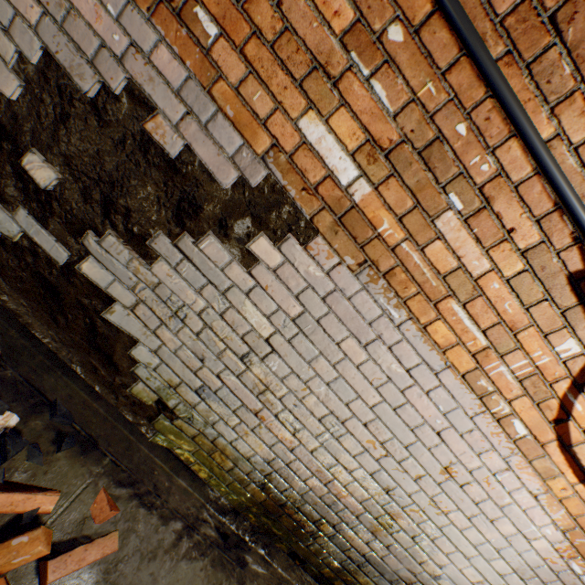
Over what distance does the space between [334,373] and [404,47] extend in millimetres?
1339

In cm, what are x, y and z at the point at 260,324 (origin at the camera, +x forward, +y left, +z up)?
(146, 16, -16)

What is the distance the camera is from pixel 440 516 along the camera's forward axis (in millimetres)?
1717

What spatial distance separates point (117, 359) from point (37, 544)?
33.7 inches

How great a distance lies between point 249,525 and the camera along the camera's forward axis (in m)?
1.95

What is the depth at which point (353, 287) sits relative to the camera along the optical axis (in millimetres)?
1317

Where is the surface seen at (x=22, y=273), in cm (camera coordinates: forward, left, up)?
(155, 143, 10)

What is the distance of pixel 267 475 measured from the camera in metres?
1.80

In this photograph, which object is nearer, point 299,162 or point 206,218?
point 299,162

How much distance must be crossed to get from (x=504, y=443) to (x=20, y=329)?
261cm

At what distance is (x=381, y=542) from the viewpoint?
1.86 m

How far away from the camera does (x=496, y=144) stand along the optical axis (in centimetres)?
102

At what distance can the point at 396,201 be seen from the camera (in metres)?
1.16

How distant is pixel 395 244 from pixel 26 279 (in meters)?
1.88

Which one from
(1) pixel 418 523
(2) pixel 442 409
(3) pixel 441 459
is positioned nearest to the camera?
(2) pixel 442 409

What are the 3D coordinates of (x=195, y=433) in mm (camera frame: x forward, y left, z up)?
(1771, 589, -855)

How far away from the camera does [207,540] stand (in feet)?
6.27

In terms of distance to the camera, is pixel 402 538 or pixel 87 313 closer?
pixel 87 313

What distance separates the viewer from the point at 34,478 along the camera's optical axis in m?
1.53

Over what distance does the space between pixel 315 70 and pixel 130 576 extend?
2.62 metres

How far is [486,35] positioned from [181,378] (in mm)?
1928

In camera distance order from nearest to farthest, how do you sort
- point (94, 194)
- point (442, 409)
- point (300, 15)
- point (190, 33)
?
point (300, 15) < point (190, 33) < point (94, 194) < point (442, 409)

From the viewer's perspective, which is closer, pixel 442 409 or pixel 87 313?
pixel 442 409
